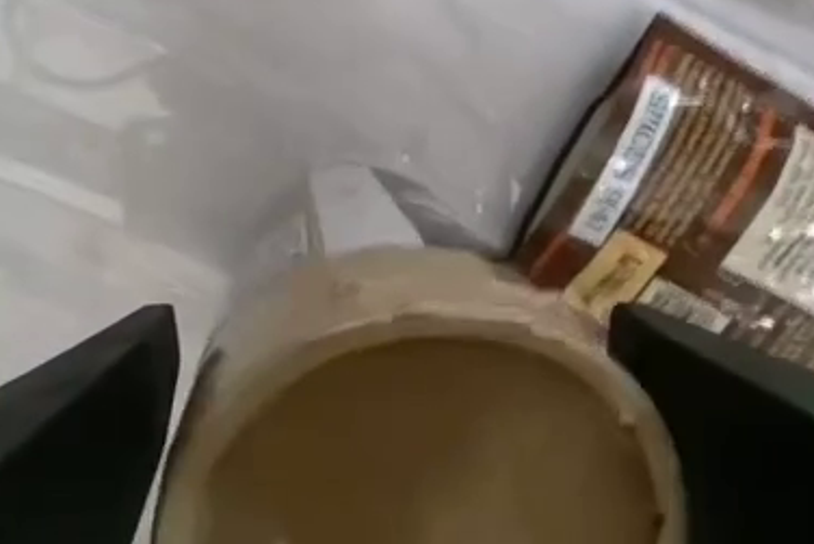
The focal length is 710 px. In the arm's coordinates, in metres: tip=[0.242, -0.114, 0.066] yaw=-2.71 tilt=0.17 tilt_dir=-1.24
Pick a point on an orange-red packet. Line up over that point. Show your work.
Orange-red packet: at (756, 232)
Going straight down, the gripper lands at: (397, 333)
Gap right in the picture ≈ 0.102 m
Gap up in the picture ≈ 0.001 m
Picture right, in the arm's axes = (cos(yaw), sin(yaw)) = (cos(-2.71), sin(-2.71)) = (-0.908, -0.418)
Picture up, in the arm's axes = (-sin(yaw), cos(yaw)) = (0.418, -0.908)
Move = gap right * picture right + gap up * picture up = 0.102 * (-0.908, -0.418) + 0.001 * (0.418, -0.908) = (-0.092, -0.044) m
New position = tip + move = (0.242, -0.114) + (-0.092, -0.044) = (0.150, -0.158) m
Distance to move = sqrt((-0.092)^2 + (-0.044)^2) = 0.102 m
Already lined up (within 0.02 m)? 0.102 >= 0.02, so no
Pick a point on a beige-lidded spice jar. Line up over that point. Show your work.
Beige-lidded spice jar: at (421, 451)
Going straight down, the gripper lands at: (397, 333)
Gap right in the picture ≈ 0.003 m
Gap up in the picture ≈ -0.013 m
Picture right, in the arm's axes = (cos(yaw), sin(yaw)) = (cos(-2.71), sin(-2.71)) = (-0.908, -0.418)
Picture up, in the arm's axes = (-sin(yaw), cos(yaw)) = (0.418, -0.908)
Move = gap right * picture right + gap up * picture up = 0.003 * (-0.908, -0.418) + (-0.013) * (0.418, -0.908) = (-0.008, 0.011) m
New position = tip + move = (0.242, -0.114) + (-0.008, 0.011) = (0.234, -0.103) m
Distance to move = sqrt((-0.008)^2 + 0.011^2) = 0.014 m
Already lined up (within 0.02 m)? 0.014 < 0.02, so yes
